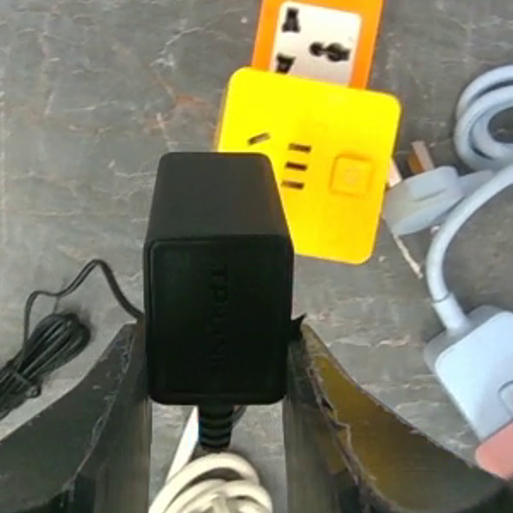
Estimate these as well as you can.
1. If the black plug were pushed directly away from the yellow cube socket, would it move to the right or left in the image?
left
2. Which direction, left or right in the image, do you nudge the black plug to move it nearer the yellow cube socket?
right
